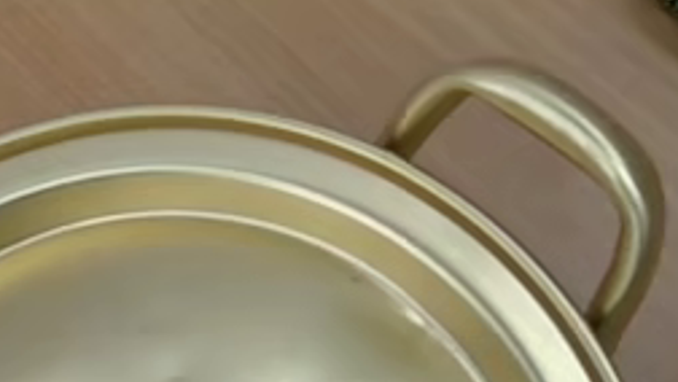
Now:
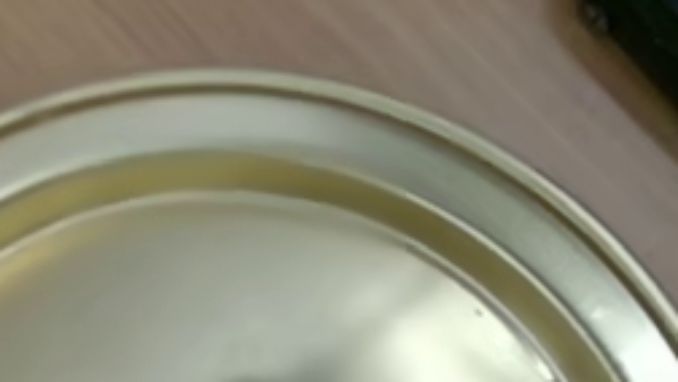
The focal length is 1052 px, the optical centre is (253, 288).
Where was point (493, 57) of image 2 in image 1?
[573, 47]
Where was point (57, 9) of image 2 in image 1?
[164, 39]
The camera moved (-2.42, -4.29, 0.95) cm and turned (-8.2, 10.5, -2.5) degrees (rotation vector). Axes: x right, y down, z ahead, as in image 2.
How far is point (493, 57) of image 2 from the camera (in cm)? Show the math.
In image 1: (573, 47)
Lens distortion: small
Without the rotation = (573, 47) rotated by (8.2, -10.5, 2.5) degrees = (394, -95)
Disparity in y = -95 − 57 = -152 px
Pixels from centre = -95 − 288 = -383 px
Depth = (focal length × move down − pixels from centre × move ahead) ÷ disparity = (1052 × (-4.29) − (-383) × 0.95) ÷ (-152) = (-4513.08 − (-363.85)) ÷ (-152) = -4149.23 ÷ (-152) = 27.3 cm
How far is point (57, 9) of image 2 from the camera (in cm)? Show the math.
In image 1: (164, 39)
Lens distortion: small
Without the rotation = (164, 39) rotated by (8.2, -10.5, 2.5) degrees = (-29, -147)
Disparity in y = -147 − 9 = -156 px
Pixels from centre = -147 − 288 = -435 px
Depth = (focal length × move down − pixels from centre × move ahead) ÷ disparity = (1052 × (-4.29) − (-435) × 0.95) ÷ (-156) = (-4513.08 − (-413.25)) ÷ (-156) = -4099.83 ÷ (-156) = 26.3 cm
